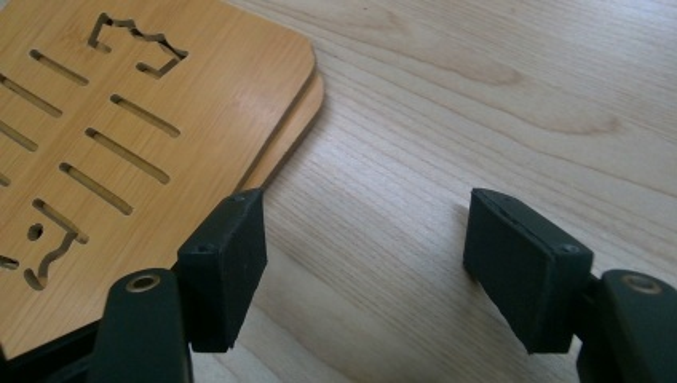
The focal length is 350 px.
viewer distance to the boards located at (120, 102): 133 mm.
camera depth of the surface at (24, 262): 117 mm.
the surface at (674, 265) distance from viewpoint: 97 mm.
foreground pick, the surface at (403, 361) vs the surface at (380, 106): The surface at (403, 361).
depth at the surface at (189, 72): 129 mm.
